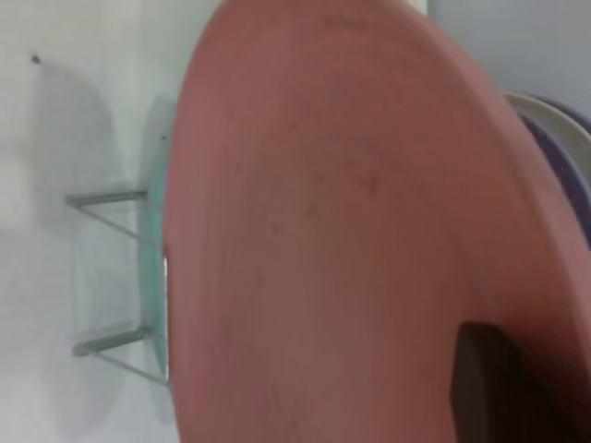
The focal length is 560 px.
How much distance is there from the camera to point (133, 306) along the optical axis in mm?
343

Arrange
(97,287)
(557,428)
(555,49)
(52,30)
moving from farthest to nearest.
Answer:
1. (555,49)
2. (97,287)
3. (52,30)
4. (557,428)

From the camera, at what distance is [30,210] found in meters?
0.30

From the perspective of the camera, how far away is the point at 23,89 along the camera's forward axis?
0.29 metres

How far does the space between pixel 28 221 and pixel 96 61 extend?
9.6 cm

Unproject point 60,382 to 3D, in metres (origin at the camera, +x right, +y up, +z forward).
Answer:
(-0.130, -0.088, 0.320)

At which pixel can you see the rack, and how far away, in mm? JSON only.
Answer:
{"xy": [112, 277], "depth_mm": 334}

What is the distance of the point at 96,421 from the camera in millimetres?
335

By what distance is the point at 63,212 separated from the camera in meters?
0.31

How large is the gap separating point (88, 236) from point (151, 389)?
107 millimetres

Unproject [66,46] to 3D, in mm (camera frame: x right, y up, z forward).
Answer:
(-121, 97, 307)

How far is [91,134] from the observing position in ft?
1.05

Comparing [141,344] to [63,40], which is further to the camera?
[141,344]

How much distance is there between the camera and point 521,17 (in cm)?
43.1

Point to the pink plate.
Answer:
[341,240]

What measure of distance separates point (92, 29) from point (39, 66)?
37mm

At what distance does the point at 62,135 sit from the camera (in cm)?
30.9

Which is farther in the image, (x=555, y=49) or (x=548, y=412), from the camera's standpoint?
(x=555, y=49)

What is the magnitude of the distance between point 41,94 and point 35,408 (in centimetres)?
17.1
